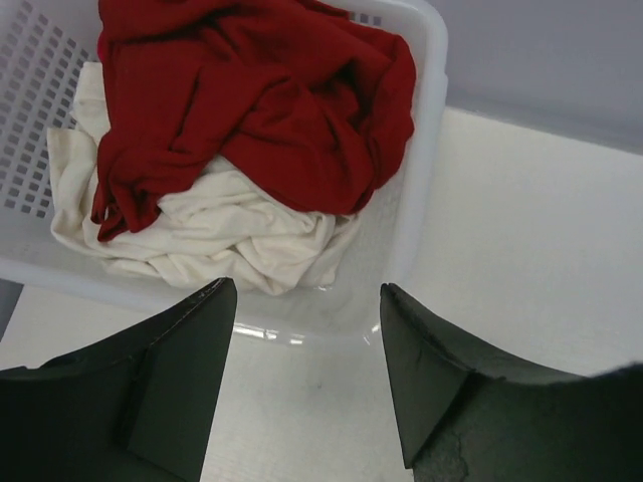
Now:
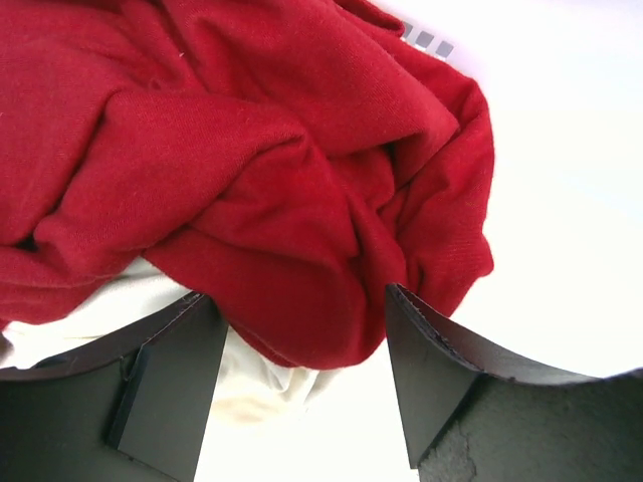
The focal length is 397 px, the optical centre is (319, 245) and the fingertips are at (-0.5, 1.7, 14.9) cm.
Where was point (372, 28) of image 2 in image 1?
[329, 17]
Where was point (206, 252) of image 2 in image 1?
[247, 143]
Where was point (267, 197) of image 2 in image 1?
[274, 109]
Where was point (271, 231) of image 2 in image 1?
[281, 126]
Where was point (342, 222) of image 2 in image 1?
[320, 120]
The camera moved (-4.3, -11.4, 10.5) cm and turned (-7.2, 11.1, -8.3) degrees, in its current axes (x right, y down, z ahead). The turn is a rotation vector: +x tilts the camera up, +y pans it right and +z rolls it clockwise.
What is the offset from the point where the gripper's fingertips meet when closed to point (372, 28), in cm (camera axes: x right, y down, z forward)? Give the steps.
Match in image 1: (329, 17)
Lens distortion: small
With the camera's turn undone = (329, 17) rotated by (7.2, -11.1, 8.3) degrees = (289, -58)
Disparity in y = -58 − 28 = -86 px
Pixels from centre = -58 − 245 = -303 px
Depth = (focal length × move down − pixels from centre × move ahead) / disparity = (397 × (-11.4) − (-303) × 10.5) / (-86) = (-4525.8 − (-3181.5)) / (-86) = -1344.3 / (-86) = 15.6 cm
Right of the camera = (x − centre x) × depth / focal length = (372 − 319) × 15.6 / 397 = 2.1 cm
Down from the camera = (y − centre y) × depth / focal length = (28 − 245) × 15.6 / 397 = -8.5 cm
From the fingertips = (right, down, depth) − fingertips = (2.1, -8.5, 15.6) − (-0.5, 1.7, 14.9) = (2.6, -10.2, 0.7) cm
Between the fingers? no
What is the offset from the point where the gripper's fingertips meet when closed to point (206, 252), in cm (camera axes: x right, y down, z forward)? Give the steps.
Match in image 1: (247, 143)
Lens distortion: small
With the camera's turn undone = (247, 143) rotated by (7.2, -11.1, 8.3) degrees = (180, 64)
Disparity in y = 64 − 252 = -188 px
Pixels from centre = 64 − 245 = -181 px
Depth = (focal length × move down − pixels from centre × move ahead) / disparity = (397 × (-11.4) − (-181) × 10.5) / (-188) = (-4525.8 − (-1900.5)) / (-188) = -2625.3 / (-188) = 14.0 cm
Right of the camera = (x − centre x) × depth / focal length = (206 − 319) × 14.0 / 397 = -4.0 cm
Down from the camera = (y − centre y) × depth / focal length = (252 − 245) × 14.0 / 397 = 0.2 cm
From the fingertips = (right, down, depth) − fingertips = (-4.0, 0.2, 14.0) − (-0.5, 1.7, 14.9) = (-3.5, -1.5, -0.9) cm
Between the fingers? maybe
